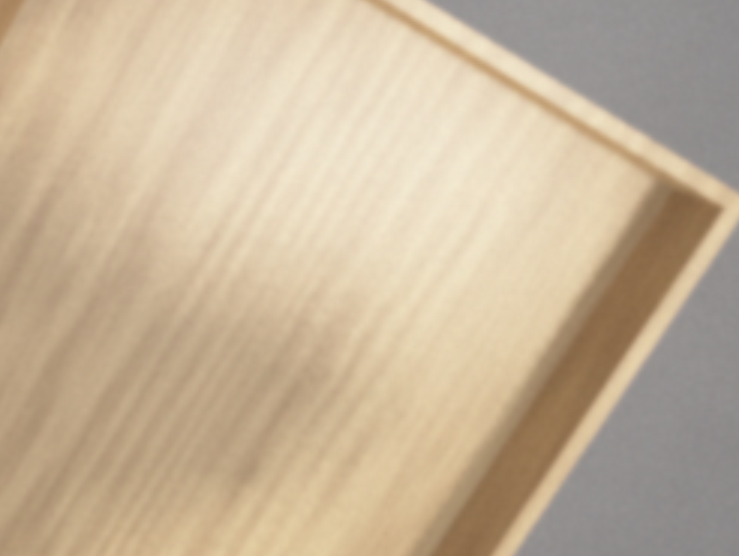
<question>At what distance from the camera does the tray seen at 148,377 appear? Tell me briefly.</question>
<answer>Its depth is about 0.201 m.</answer>
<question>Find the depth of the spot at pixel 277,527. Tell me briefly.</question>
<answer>Roughly 0.209 m from the viewpoint.</answer>
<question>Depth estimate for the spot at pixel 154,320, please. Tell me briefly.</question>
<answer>It's about 0.199 m away.</answer>
